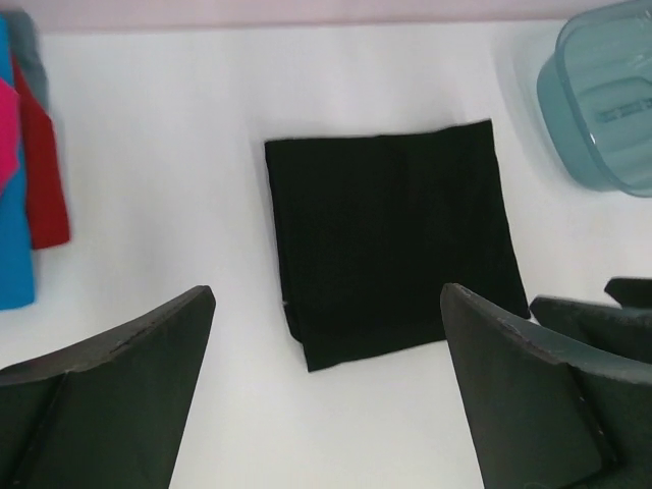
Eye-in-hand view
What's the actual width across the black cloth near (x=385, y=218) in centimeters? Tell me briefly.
About 27.9 centimeters across.
